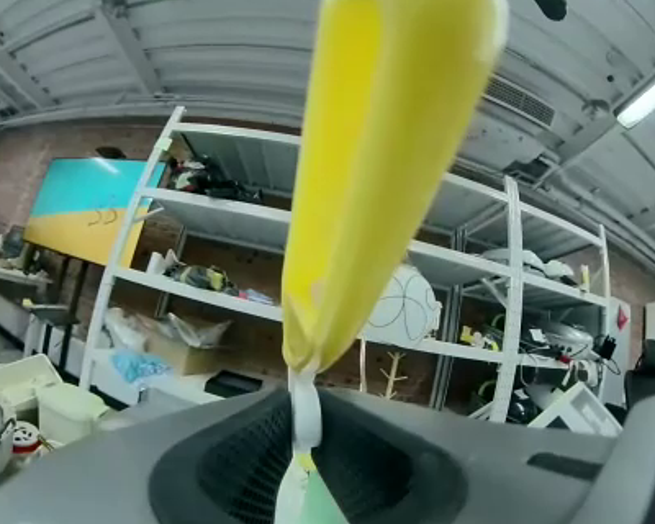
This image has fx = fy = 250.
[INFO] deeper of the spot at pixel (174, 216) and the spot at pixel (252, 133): the spot at pixel (174, 216)
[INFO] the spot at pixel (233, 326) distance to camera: 1.56 metres
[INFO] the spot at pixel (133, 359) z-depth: 0.86 metres
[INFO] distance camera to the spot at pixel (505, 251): 1.43 metres
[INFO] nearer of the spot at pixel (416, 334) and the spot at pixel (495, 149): the spot at pixel (416, 334)
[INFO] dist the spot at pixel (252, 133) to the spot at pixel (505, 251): 1.65 metres
